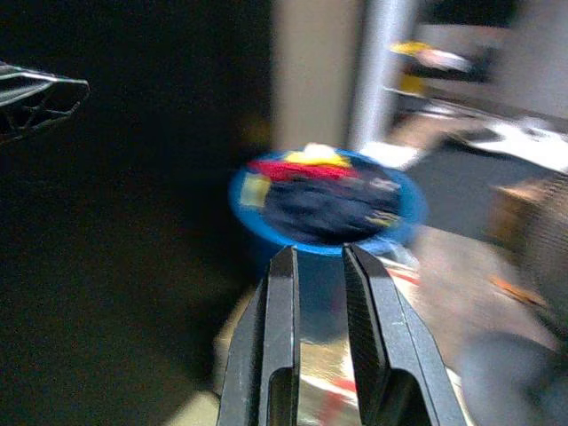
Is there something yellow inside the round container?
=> Yes, near the top
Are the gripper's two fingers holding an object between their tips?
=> No, nothing is held
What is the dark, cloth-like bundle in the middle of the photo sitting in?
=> A round blue container
distance camera point (468, 354)
I need it in centimeters.
=> 91.4 centimeters
Compute the depth of the point at (325, 200) in camera coordinates. I need it in centimeters.
=> 60.4 centimeters
